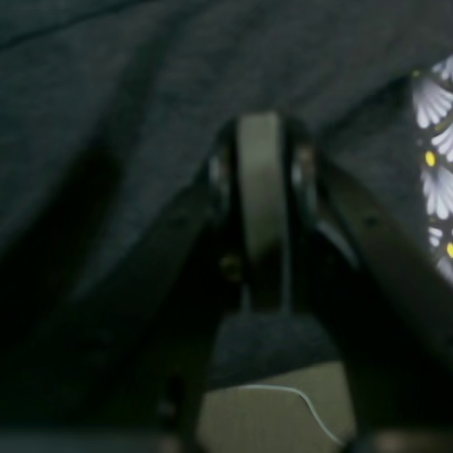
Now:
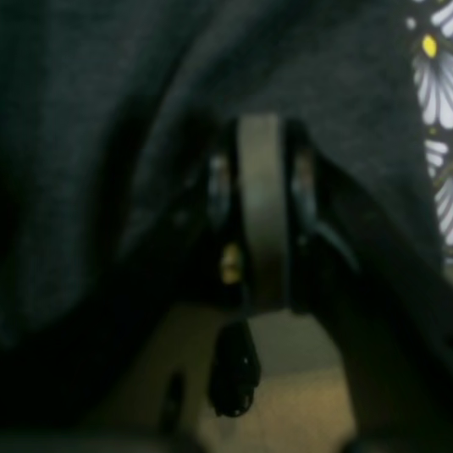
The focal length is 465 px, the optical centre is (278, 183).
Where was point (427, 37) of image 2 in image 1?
[428, 152]
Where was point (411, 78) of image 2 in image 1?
[419, 178]
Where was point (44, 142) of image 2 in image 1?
[129, 193]
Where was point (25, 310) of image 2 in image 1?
hidden
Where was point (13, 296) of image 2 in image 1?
hidden
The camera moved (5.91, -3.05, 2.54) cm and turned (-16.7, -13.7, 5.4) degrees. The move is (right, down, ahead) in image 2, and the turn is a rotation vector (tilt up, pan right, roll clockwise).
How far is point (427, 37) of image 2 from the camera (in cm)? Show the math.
Match in image 1: (428, 152)
Lens distortion: small
With the camera's turn undone = (428, 152) rotated by (16.7, 13.7, -5.4) degrees = (570, -28)
Parallax in x = 570 - 427 = 143 px
Pixels from centre = 570 - 278 = 292 px
Depth = (focal length * move right - pixels from centre * move ahead) / parallax = (465 * 5.91 - 292 * 2.54) / 143 = (2748.15 - 741.68) / 143 = 2006.47 / 143 = 14.0 cm
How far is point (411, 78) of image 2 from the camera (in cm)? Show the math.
Match in image 1: (419, 178)
Lens distortion: small
With the camera's turn undone = (419, 178) rotated by (16.7, 13.7, -5.4) degrees = (557, 7)
Parallax in x = 557 - 411 = 146 px
Pixels from centre = 557 - 278 = 279 px
Depth = (focal length * move right - pixels from centre * move ahead) / parallax = (465 * 5.91 - 279 * 2.54) / 146 = (2748.15 - 708.66) / 146 = 2039.49 / 146 = 14.0 cm
